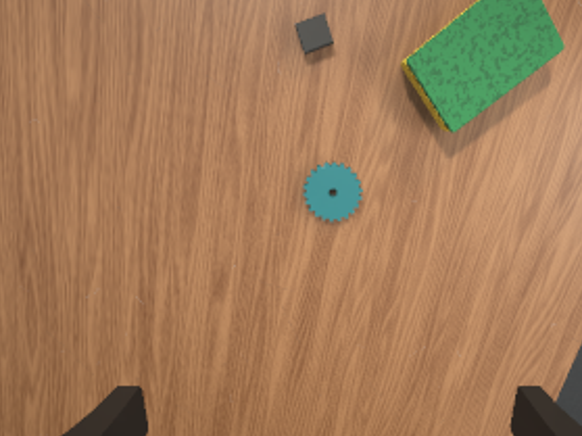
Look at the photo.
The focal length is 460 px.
Give the depth of the sponge located at (485, 53) relative to the camera. Answer: 13.5 in
So how far away from us is pixel (17, 34) in this picture? Answer: 15.9 in
How far off is the gear located at (338, 184) from whoever took this picture? Answer: 15.7 in
the depth at the block located at (313, 34)? Answer: 14.6 in
Along the viewing direction, how far away is pixel (520, 78)? Answer: 13.5 in
What's the z-distance of pixel (53, 138) from the camera? Answer: 16.5 in
What depth does the camera see pixel (46, 46) at? Answer: 15.9 in
Depth to pixel (309, 159), please. Answer: 15.9 in
